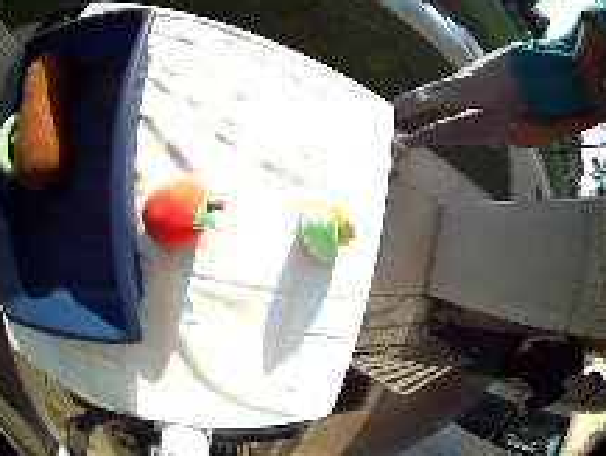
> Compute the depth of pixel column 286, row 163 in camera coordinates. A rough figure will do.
13 inches
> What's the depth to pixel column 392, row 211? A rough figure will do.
56 inches
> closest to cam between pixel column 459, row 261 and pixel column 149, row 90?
pixel column 149, row 90
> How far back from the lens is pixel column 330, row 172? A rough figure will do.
14 inches
